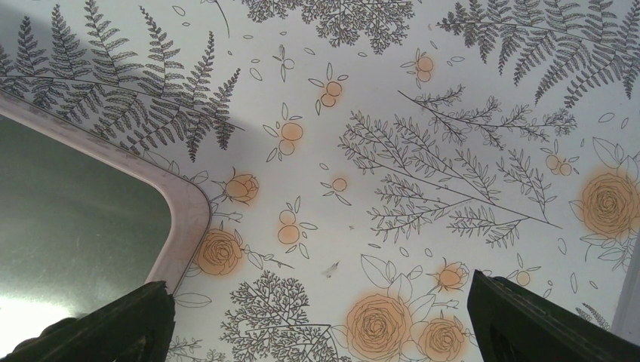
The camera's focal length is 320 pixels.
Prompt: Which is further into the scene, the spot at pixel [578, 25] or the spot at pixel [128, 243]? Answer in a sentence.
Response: Ranking the spot at pixel [578, 25] and the spot at pixel [128, 243] by depth, the farther comes out as the spot at pixel [578, 25].

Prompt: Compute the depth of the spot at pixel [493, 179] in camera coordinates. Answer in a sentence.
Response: The range from the camera to the spot at pixel [493, 179] is 20.5 centimeters.

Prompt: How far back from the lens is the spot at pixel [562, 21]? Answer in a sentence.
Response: The depth of the spot at pixel [562, 21] is 21.5 centimeters.

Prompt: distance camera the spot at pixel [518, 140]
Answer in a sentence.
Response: The range from the camera to the spot at pixel [518, 140] is 20.8 centimeters.

